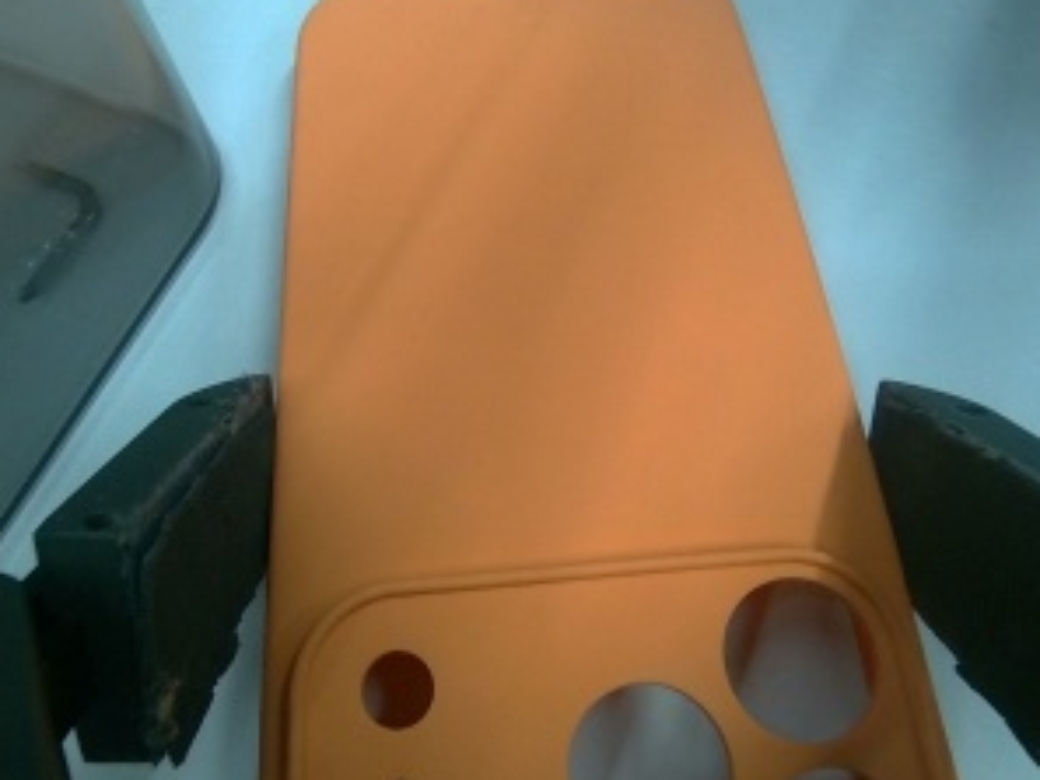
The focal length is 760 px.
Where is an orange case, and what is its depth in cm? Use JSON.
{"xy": [572, 459], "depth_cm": 8.1}
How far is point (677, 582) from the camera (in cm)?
7.5
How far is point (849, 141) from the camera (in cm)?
12.9
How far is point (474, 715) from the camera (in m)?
0.070
